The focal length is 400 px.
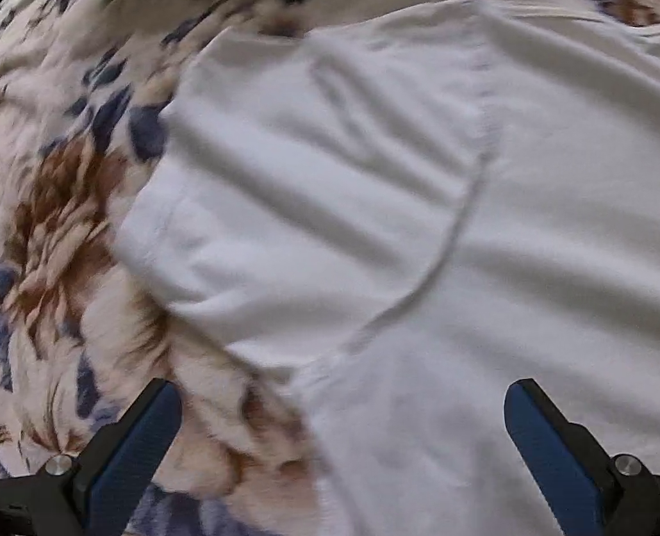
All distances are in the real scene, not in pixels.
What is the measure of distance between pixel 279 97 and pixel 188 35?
0.129 m

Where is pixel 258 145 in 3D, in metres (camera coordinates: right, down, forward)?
(-0.033, -0.056, 0.170)

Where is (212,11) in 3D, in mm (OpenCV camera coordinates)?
(-86, -185, 229)

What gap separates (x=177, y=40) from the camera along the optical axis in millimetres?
237

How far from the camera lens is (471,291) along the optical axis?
13.5 cm

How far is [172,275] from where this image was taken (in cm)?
16.8

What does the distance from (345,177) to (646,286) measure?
13.1 centimetres

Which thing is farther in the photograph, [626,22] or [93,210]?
[93,210]

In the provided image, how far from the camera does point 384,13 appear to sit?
6.80 inches

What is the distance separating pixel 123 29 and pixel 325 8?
0.214 meters

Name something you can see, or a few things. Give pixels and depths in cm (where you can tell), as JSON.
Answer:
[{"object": "floral bedspread", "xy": [49, 229]}, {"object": "white T-shirt", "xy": [561, 248], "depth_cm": 12.8}]

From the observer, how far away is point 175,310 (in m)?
0.164

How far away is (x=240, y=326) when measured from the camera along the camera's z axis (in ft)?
0.509

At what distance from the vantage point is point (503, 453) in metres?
0.130

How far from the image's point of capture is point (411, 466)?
135mm

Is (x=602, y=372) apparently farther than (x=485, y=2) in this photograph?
No

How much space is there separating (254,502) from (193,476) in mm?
32
